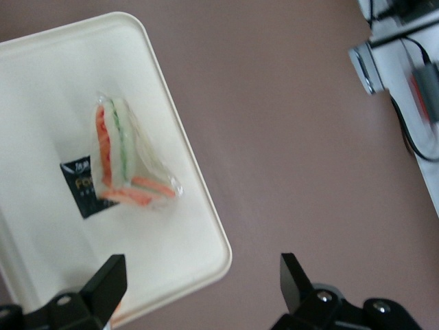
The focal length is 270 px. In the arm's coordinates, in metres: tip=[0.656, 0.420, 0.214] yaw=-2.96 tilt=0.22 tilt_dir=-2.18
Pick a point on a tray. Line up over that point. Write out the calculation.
Tray: pixel (40, 90)
Spot straight below the gripper: (192, 208)
Error right in the picture ≈ -0.191 m
Error up in the picture ≈ 0.156 m
Picture right, in the arm's axes = (cos(yaw), sin(yaw)) = (cos(-2.96), sin(-2.96)) = (-0.984, -0.181)
Picture up, in the arm's axes = (-sin(yaw), cos(yaw)) = (0.181, -0.984)
Move = error right × picture right + error up × picture up = -0.191 × (-0.984, -0.181) + 0.156 × (0.181, -0.984) = (0.216, -0.119) m
Goal = tip + move = (0.656, 0.420) + (0.216, -0.119) = (0.872, 0.301) m
Length of the move = √(0.216² + (-0.119)²) = 0.247 m
Lined up to begin with (within 0.02 m)? 0.247 ≥ 0.02, so no
